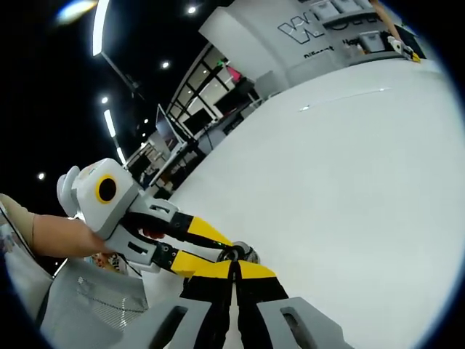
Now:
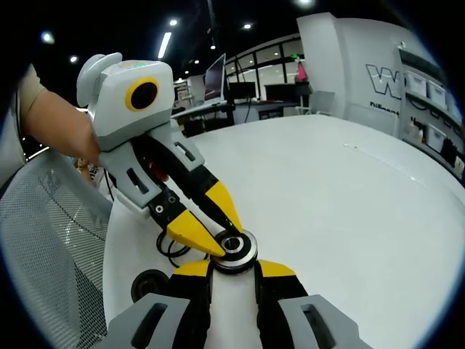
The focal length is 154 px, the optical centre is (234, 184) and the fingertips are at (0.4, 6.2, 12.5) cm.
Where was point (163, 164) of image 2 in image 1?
[153, 227]
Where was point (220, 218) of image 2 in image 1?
[211, 243]
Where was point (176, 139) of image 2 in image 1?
[150, 203]
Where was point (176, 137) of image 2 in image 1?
[149, 202]
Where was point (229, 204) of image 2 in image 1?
[209, 229]
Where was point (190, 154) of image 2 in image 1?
[165, 208]
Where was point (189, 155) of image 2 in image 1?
[165, 209]
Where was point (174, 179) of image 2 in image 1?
[167, 233]
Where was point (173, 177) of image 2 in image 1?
[165, 232]
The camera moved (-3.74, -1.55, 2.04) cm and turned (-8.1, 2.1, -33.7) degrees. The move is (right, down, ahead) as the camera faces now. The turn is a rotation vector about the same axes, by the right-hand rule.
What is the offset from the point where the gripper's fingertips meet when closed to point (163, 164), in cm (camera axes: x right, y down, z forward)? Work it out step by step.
In image 1: (153, 227)
Lens distortion: too large to triangulate
Depth ≈ 13.4 cm
Right of the camera ≈ -6.7 cm
Down from the camera ≈ -1.9 cm
From the fingertips = (right, down, depth) - fingertips = (-6.7, -1.9, 13.4) - (0.4, 6.2, 12.5) = (-7.1, -8.1, 0.9) cm
Between the fingers? no
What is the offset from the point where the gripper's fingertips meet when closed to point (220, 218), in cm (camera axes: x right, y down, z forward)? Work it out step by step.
In image 1: (211, 243)
Lens distortion: small
Without the rotation = (211, 243) rotated by (8.1, -2.1, 33.7) degrees = (184, 197)
Parallax in x = 184 - 220 = -36 px
Pixels from centre = 184 - 234 = -50 px
Depth = (focal length · move right - pixels from centre · move ahead) / parallax = (154 · (-3.74) - (-50) · 2.04) / (-36) = (-575.96 - (-102)) / (-36) = -473.96 / (-36) = 13.2 cm
Right of the camera = (x - centre x) · depth / focal length = (220 - 234) · 13.2 / 154 = -1.2 cm
Down from the camera = (y - centre y) · depth / focal length = (218 - 184) · 13.2 / 154 = 2.9 cm
From the fingertips = (right, down, depth) - fingertips = (-1.2, 2.9, 13.2) - (0.4, 6.2, 12.5) = (-1.6, -3.3, 0.7) cm
Between the fingers? no
